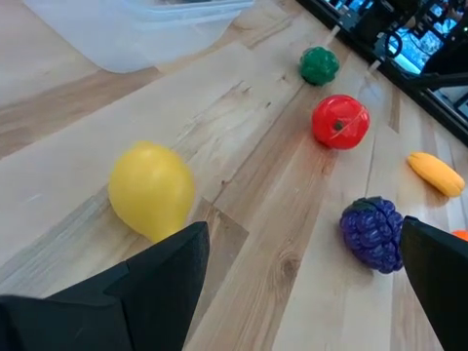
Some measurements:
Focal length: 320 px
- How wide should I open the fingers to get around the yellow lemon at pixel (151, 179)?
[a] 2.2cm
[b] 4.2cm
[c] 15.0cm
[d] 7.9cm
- b
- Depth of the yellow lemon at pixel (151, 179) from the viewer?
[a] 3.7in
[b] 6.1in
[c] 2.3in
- b
